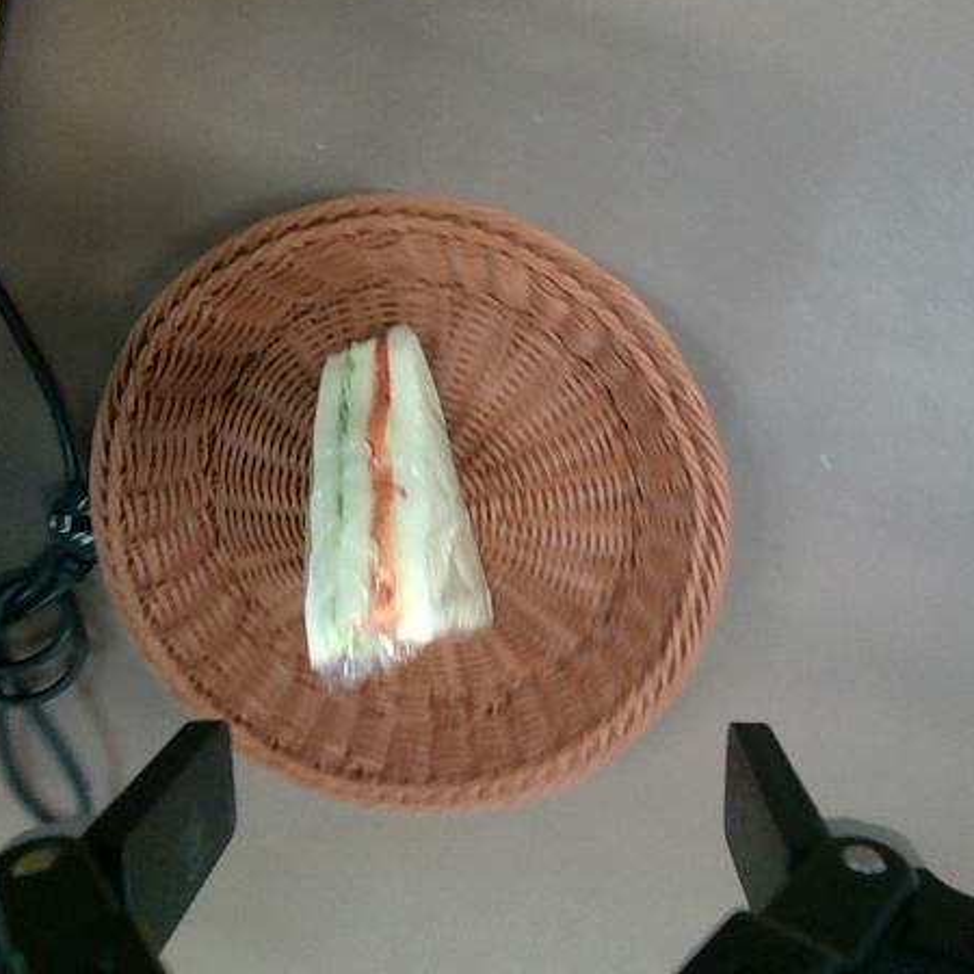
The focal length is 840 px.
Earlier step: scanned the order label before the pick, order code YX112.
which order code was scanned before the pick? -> order code YX112
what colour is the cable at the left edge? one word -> Black
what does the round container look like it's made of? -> woven wicker or rattan-like strands
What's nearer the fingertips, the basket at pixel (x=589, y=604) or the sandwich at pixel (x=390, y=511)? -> The sandwich sits closer.
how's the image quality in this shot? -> It's a bit soft and grainy, but the main objects are still easy to make out.
